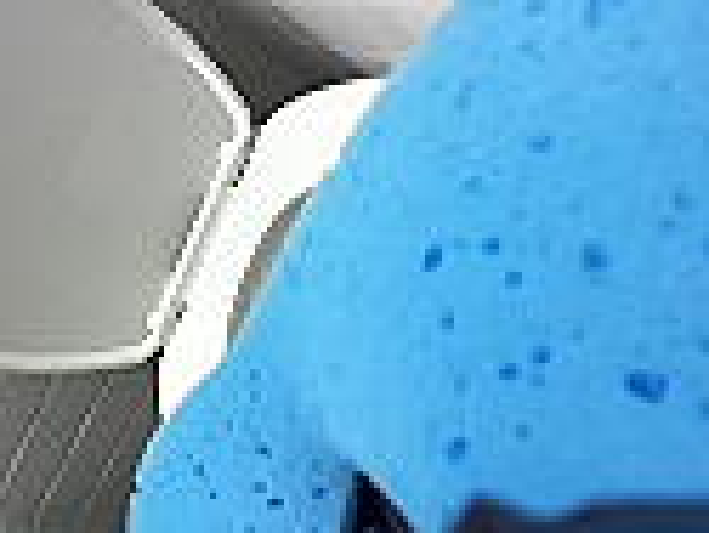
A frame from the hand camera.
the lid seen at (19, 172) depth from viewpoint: 415 mm.
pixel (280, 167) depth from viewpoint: 461 mm.
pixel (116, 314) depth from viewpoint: 485 mm.
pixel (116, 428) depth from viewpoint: 889 mm.
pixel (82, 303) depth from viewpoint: 467 mm.
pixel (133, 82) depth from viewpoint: 448 mm.
